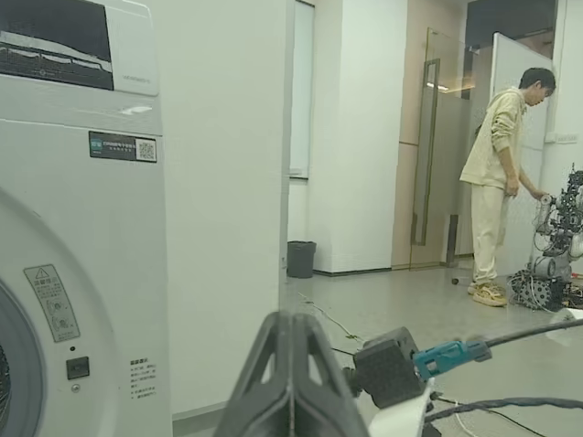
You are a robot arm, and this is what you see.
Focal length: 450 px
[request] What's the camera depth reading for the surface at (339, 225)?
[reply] 359.0 centimetres
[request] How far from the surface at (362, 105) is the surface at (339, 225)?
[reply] 95.7 centimetres
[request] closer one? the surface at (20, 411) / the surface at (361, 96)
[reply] The surface at (20, 411)
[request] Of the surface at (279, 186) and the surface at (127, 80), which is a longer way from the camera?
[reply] The surface at (279, 186)
